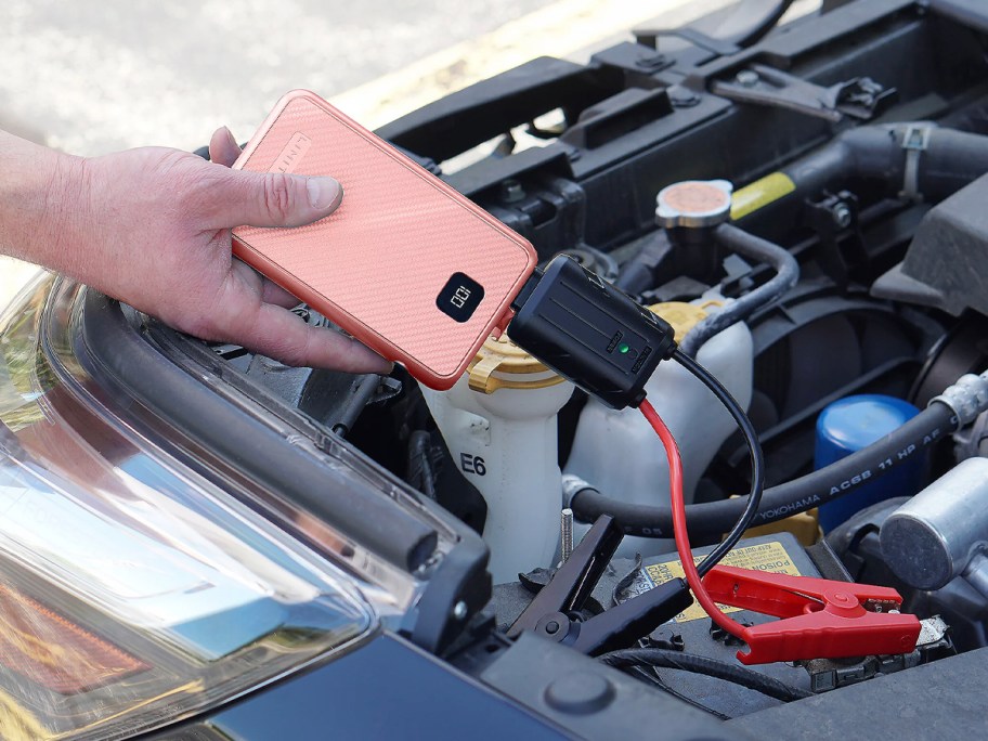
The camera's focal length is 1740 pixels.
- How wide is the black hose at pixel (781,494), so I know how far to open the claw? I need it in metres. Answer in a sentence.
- To grasp the black hose at pixel (781,494), the gripper must open about 0.022m.
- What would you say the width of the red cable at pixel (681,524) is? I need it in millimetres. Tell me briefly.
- The red cable at pixel (681,524) is roughly 7mm across.
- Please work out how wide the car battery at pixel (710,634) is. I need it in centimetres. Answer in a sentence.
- The estimated width of the car battery at pixel (710,634) is 13.6cm.
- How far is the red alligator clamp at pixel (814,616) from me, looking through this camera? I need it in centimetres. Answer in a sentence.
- The red alligator clamp at pixel (814,616) is at a depth of 104.6cm.
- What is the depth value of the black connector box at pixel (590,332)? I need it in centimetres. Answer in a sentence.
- The range from the camera to the black connector box at pixel (590,332) is 104.2cm.
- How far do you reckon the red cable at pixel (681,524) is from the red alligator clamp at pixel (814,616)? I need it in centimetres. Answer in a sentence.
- A string stretched from the red cable at pixel (681,524) to the red alligator clamp at pixel (814,616) would measure 10.3cm.
